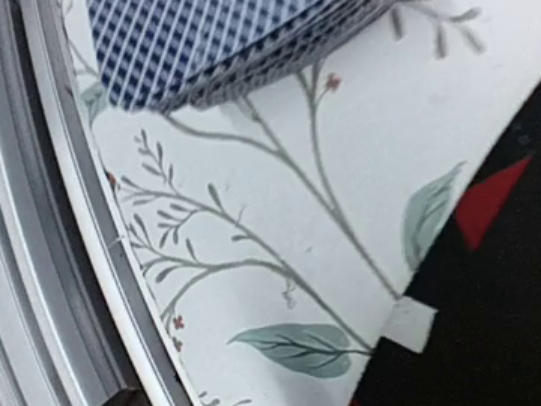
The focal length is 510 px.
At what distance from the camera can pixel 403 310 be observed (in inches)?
4.51

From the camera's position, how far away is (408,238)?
116 mm

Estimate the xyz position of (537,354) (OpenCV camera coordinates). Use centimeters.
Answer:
(5.9, 3.5, 10.1)

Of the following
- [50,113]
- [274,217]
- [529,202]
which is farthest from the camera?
[50,113]

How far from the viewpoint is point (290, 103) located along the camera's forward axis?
5.00 inches

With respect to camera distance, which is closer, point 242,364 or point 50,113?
point 242,364

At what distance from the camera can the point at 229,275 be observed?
137 mm

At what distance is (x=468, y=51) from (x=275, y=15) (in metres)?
0.045

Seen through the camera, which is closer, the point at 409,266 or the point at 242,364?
the point at 409,266

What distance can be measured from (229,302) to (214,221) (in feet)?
0.073

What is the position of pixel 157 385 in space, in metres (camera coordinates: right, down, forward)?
(-0.037, 0.057, 0.153)

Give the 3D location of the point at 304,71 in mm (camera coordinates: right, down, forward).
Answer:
(8, -33, 125)

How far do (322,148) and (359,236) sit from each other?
0.023 meters

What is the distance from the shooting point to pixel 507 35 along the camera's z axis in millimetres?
103

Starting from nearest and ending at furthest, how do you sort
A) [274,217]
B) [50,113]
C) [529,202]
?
[529,202] < [274,217] < [50,113]

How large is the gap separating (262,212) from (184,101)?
0.114ft

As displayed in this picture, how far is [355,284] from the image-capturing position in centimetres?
12.1

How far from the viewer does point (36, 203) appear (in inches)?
6.81

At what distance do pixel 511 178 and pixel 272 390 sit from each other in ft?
0.268

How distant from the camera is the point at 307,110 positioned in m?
0.125

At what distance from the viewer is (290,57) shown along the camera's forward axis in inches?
4.52

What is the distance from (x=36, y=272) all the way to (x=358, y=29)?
136 millimetres

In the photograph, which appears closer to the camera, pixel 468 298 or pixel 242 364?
pixel 468 298
